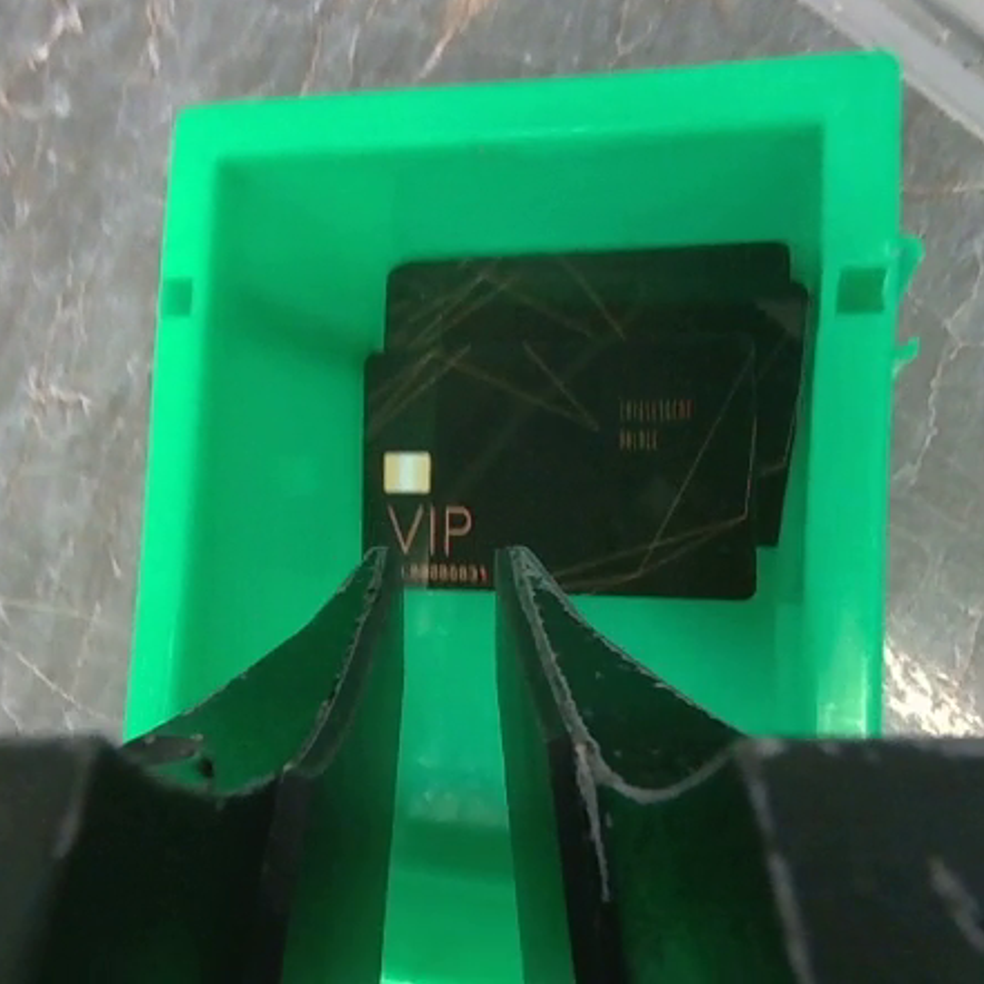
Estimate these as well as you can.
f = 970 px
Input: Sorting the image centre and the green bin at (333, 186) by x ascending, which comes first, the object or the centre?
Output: The object.
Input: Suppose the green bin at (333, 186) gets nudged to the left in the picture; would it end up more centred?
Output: No.
